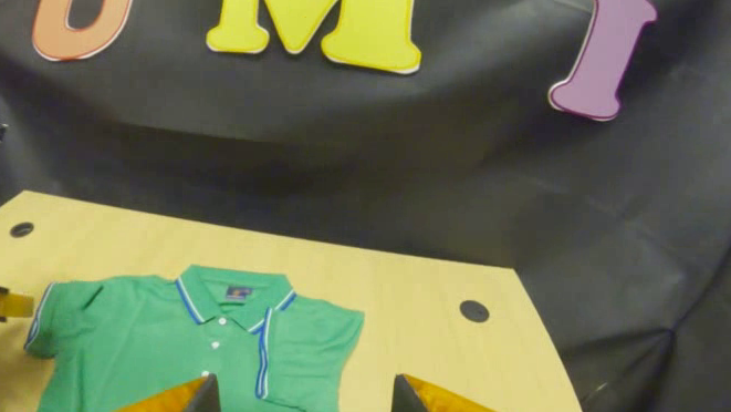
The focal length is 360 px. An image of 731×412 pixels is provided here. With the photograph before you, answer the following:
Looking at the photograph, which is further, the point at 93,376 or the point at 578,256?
the point at 578,256

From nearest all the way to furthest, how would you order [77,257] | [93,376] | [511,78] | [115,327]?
1. [93,376]
2. [115,327]
3. [77,257]
4. [511,78]

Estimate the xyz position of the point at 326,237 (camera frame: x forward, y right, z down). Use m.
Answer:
(0.661, -0.070, 0.064)

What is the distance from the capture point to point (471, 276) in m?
0.63

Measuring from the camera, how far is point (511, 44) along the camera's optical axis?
0.49 meters

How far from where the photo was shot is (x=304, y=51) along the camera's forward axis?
1.647 ft

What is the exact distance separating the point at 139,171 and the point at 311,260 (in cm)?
37.8

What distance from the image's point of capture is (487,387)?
0.39 meters

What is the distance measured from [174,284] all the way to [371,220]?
35.3 cm

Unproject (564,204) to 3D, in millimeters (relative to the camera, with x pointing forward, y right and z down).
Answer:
(617, 377, -17)

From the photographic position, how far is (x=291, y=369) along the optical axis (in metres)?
0.35

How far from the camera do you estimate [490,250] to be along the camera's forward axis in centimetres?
67.3

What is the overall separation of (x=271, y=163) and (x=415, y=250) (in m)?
0.32

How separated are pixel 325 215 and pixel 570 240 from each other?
0.49 m

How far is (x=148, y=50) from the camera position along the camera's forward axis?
1.571 ft

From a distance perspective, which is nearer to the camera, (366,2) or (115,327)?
(115,327)

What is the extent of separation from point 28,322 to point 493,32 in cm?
79.4

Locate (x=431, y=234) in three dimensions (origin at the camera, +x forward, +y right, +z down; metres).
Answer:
(0.659, 0.122, 0.055)

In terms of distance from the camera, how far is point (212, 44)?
487mm

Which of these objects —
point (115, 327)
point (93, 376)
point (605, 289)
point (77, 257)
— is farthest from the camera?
point (605, 289)

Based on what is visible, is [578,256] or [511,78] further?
[578,256]

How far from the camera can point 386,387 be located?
36.0cm

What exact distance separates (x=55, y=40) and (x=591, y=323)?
1.27 metres
